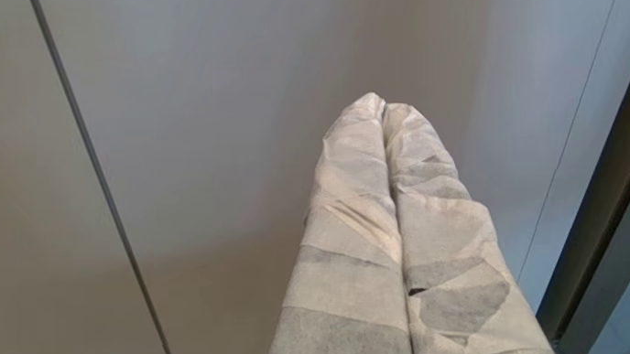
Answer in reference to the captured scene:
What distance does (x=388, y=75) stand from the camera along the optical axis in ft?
1.55

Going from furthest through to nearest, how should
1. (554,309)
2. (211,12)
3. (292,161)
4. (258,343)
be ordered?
1. (554,309)
2. (258,343)
3. (292,161)
4. (211,12)

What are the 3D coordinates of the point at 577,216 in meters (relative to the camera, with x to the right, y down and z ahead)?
(0.365, 0.054, 0.820)

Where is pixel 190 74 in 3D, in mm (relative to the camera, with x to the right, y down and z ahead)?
(-83, -69, 400)

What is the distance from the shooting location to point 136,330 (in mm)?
561

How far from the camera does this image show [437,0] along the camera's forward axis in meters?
0.44

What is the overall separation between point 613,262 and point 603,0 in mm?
405

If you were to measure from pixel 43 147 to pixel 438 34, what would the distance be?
0.981 ft

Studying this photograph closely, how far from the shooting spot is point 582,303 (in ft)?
2.87

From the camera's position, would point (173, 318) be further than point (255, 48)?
Yes

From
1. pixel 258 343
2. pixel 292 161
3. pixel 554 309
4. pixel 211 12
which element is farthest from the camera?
pixel 554 309

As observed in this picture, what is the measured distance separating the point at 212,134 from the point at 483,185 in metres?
0.32

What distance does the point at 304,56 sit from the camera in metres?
0.43

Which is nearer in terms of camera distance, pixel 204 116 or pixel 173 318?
pixel 204 116

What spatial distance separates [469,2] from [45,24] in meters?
0.30

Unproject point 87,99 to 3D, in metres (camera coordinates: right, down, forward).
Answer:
(-0.144, -0.050, 0.380)

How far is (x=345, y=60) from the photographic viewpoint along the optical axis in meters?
0.45

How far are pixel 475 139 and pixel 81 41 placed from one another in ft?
1.22

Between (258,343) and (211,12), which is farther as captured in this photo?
(258,343)

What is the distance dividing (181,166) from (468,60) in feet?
0.82

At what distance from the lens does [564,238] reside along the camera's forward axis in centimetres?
80.3

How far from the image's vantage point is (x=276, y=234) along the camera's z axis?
0.55 m

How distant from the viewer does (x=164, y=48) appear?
0.38 m
